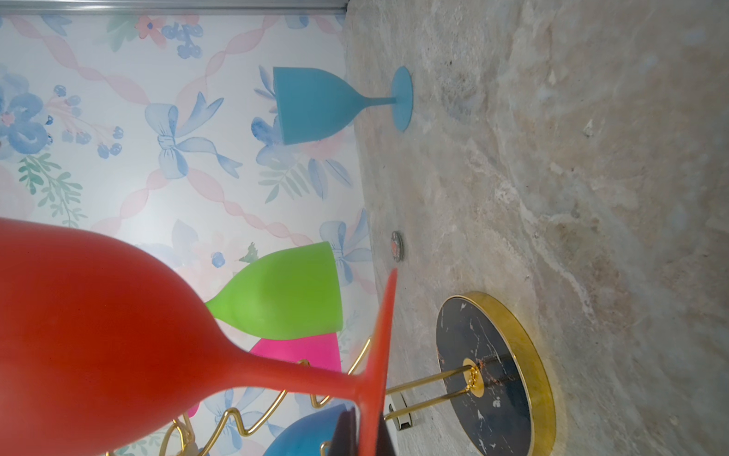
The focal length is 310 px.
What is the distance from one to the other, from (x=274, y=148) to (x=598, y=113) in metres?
0.606

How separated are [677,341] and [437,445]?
1.350 ft

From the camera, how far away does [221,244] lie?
654 millimetres

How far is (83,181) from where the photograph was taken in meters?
0.601

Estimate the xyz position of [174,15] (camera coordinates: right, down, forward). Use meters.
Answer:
(-0.381, -0.396, 0.642)

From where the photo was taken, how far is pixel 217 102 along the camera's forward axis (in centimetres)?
65.8

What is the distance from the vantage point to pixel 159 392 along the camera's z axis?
0.097m

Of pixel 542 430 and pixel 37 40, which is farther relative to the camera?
pixel 37 40

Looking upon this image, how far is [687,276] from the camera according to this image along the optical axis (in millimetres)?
149

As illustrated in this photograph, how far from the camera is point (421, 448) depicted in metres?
0.540

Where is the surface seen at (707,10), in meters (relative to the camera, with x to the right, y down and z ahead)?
(0.142, -0.084, 0.136)

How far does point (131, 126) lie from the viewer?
2.039 feet

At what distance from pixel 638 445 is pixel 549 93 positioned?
0.209m

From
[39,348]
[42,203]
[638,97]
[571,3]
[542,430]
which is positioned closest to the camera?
[39,348]

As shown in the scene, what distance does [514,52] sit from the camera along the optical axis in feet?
0.781

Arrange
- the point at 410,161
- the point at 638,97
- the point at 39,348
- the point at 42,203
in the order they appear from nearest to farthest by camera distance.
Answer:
1. the point at 39,348
2. the point at 638,97
3. the point at 410,161
4. the point at 42,203

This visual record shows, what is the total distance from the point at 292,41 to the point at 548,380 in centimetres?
73.3

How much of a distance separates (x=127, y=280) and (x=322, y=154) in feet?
2.052

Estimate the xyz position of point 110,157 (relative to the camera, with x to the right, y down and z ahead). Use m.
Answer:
(-0.500, -0.128, 0.612)

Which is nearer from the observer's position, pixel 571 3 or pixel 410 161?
pixel 571 3

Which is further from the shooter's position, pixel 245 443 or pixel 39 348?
pixel 245 443

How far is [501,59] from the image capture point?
25.0 cm

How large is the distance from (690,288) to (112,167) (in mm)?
813
